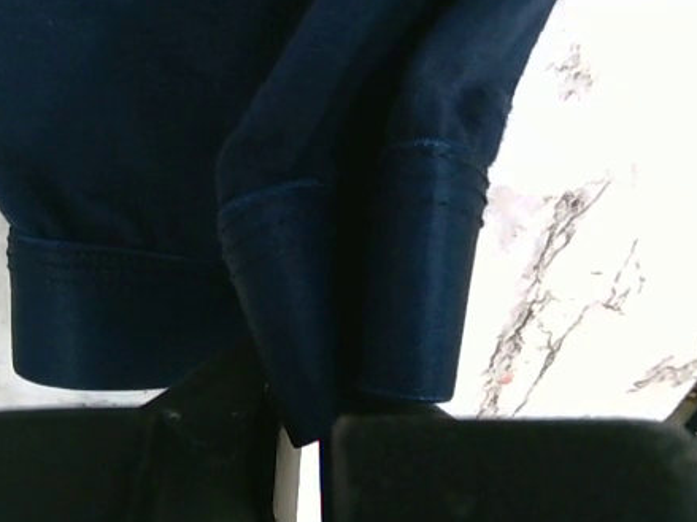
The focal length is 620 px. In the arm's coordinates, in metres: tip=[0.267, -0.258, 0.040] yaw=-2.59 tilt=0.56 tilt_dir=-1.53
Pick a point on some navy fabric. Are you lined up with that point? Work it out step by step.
Navy fabric: at (253, 48)
Where the gripper would land: (290, 264)
Gap right in the picture ≈ -0.010 m
Gap up in the picture ≈ 0.060 m
Picture right, in the arm's axes = (cos(yaw), sin(yaw)) = (cos(-2.59), sin(-2.59)) = (-0.852, -0.524)
Picture up, in the arm's axes = (-sin(yaw), cos(yaw)) = (0.524, -0.852)
Move = gap right × picture right + gap up × picture up = -0.010 × (-0.852, -0.524) + 0.060 × (0.524, -0.852) = (0.040, -0.046) m
New position = tip + move = (0.267, -0.258) + (0.040, -0.046) = (0.307, -0.304) m
Length of the move = √(0.040² + (-0.046)²) = 0.061 m
Lined up (within 0.02 m)? 0.061 ≥ 0.02, so no
